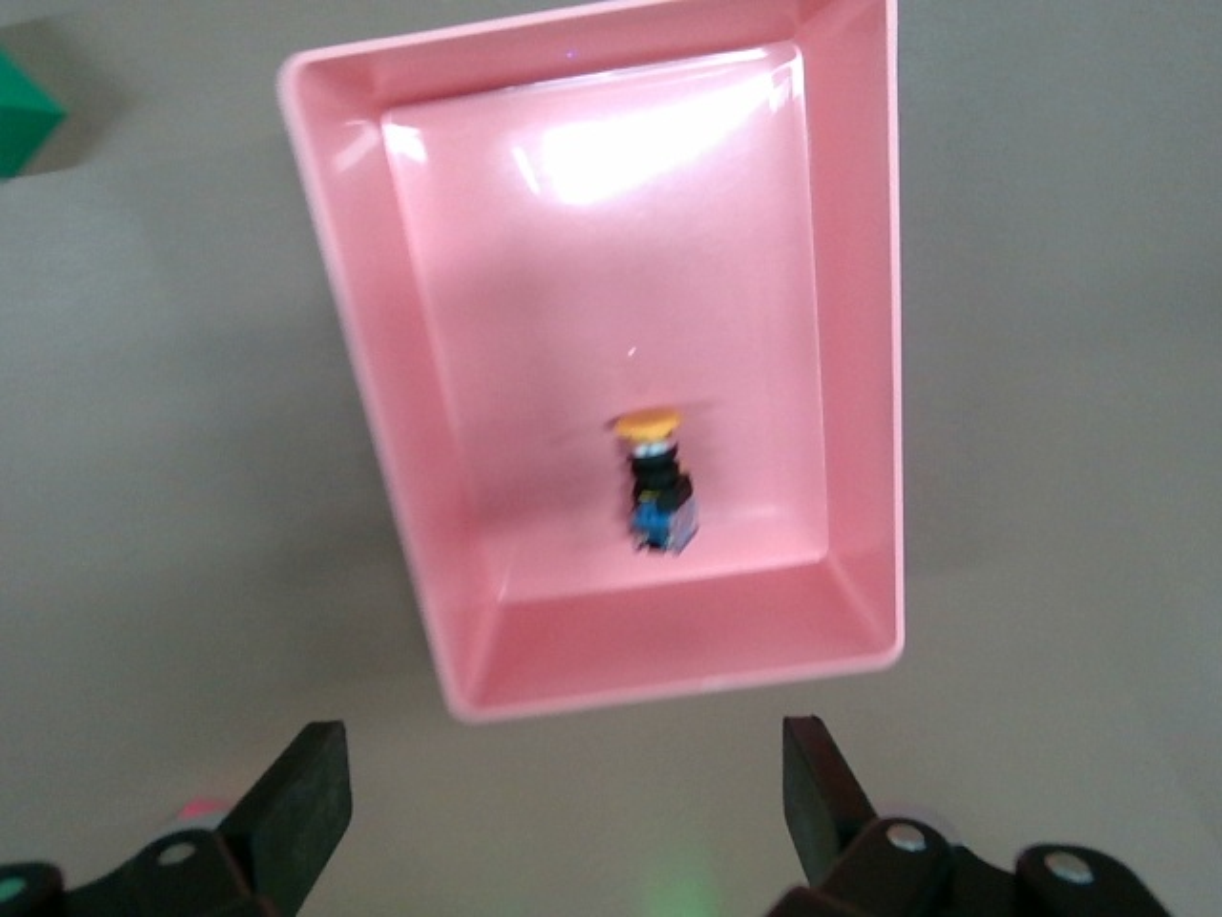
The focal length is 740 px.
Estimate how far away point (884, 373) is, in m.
0.345
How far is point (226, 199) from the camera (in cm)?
39.7
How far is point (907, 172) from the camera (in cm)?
39.6
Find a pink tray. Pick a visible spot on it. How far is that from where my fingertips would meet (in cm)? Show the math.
Where the fingertips would meet: pixel (566, 730), depth ≈ 16.4 cm
Pink tray: pixel (600, 211), depth ≈ 40.0 cm
Ahead = object depth - fingertip depth = 40.0 - 16.4 = 23.6 cm
Right of the fingertips ≈ 0.3 cm
Down from the fingertips ≈ -19.6 cm
Total distance = sqrt(ahead^2 + right^2 + down^2) = sqrt(23.6^2 + 0.3^2 + (-19.6)^2) = 30.7 cm
